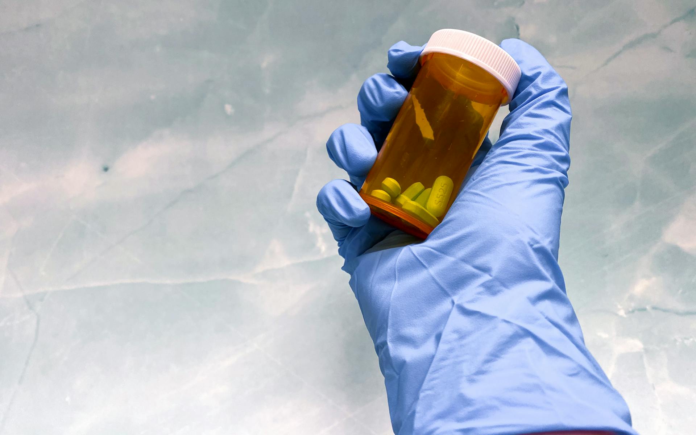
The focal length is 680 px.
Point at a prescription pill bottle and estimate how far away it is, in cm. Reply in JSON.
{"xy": [439, 129], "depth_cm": 29.1}
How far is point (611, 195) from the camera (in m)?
0.38
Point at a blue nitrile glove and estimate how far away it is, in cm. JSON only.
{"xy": [475, 273], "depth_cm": 28.3}
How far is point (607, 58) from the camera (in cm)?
39.2
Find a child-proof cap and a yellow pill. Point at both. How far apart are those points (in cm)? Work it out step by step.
Child-proof cap: at (477, 55), depth ≈ 27.2 cm
Yellow pill: at (440, 195), depth ≈ 29.0 cm
Gap in the image plane ≈ 5.7 cm
Depth gap = 29.0 - 27.2 = 1.8 cm
Distance = sqrt(gap in the image plane^2 + depth gap^2) = sqrt(5.7^2 + 1.8^2) = 6.0 cm
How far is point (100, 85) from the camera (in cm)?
39.3
